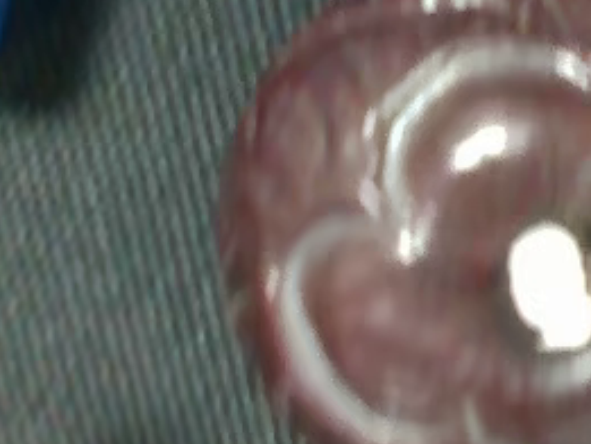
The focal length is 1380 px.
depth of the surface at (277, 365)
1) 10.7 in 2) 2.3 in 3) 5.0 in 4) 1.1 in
3)
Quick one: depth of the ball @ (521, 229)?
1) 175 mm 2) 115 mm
2)
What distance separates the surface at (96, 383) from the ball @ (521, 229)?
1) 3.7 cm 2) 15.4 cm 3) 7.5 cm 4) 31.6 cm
3)
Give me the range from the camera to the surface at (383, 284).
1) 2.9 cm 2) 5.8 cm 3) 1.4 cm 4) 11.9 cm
4)
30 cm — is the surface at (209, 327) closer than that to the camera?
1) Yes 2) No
1)
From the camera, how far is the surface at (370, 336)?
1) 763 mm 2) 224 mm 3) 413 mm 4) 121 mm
4)
